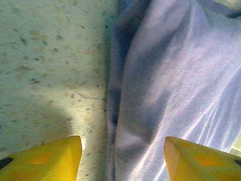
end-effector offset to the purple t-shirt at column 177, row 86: Right: 3 cm, up: 3 cm and forward: 2 cm.
